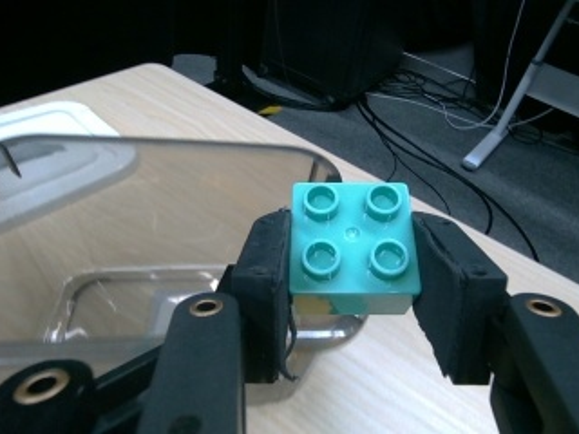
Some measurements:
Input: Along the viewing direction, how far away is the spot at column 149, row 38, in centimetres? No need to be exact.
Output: 138 centimetres
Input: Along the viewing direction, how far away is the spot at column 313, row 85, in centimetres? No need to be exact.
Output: 188 centimetres
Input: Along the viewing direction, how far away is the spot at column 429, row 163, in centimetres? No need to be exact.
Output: 167 centimetres
